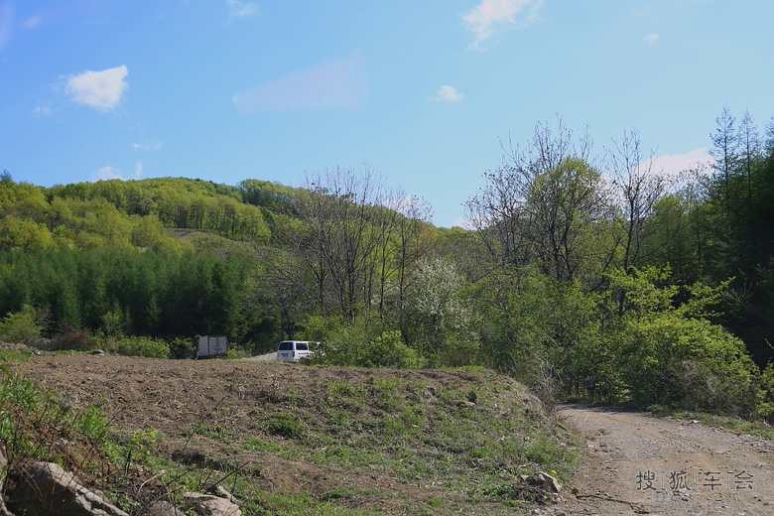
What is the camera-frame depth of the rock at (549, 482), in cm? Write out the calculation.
Edges: (538, 471), (560, 492)
Physical span across the line of sight ≈ 37.9 cm
Span in the image = √((560 - 538)² + (492 - 471)²) = 30 px
Focal length ≈ 620 px
Depth = focal length · physical span / span in the image = 620 · 37.9 / 30 = 783.3 cm
